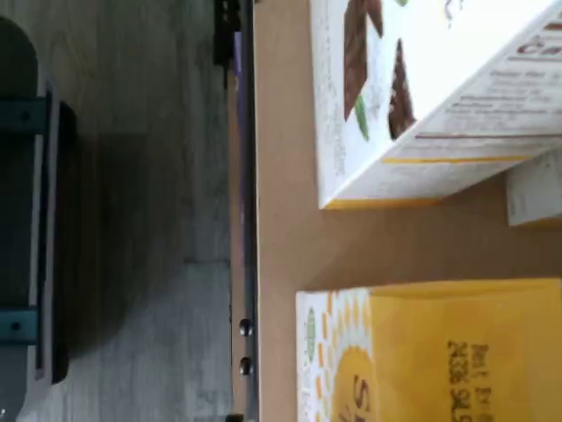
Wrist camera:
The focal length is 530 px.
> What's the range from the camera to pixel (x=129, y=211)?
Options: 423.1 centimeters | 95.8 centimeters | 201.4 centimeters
95.8 centimeters
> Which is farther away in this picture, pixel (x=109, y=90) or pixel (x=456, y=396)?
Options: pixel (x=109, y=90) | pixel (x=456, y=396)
pixel (x=109, y=90)
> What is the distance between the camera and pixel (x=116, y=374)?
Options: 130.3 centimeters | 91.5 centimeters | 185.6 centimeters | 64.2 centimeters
91.5 centimeters
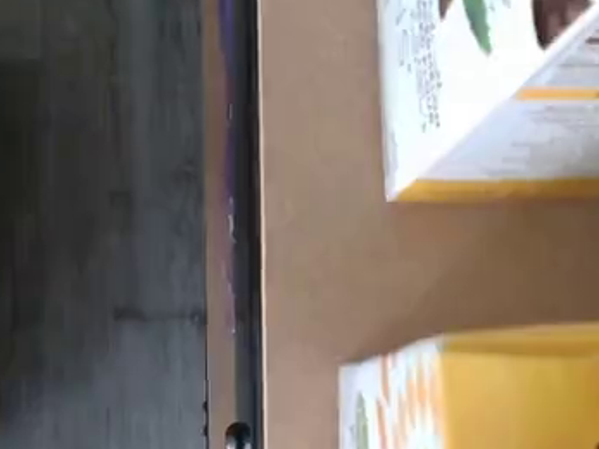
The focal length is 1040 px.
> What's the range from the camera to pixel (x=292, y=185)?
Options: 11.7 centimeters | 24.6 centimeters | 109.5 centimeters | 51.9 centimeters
24.6 centimeters
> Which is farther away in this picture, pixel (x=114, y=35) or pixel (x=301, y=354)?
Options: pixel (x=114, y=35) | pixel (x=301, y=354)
pixel (x=114, y=35)
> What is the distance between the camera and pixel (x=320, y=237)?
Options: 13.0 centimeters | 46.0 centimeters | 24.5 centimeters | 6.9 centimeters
24.5 centimeters
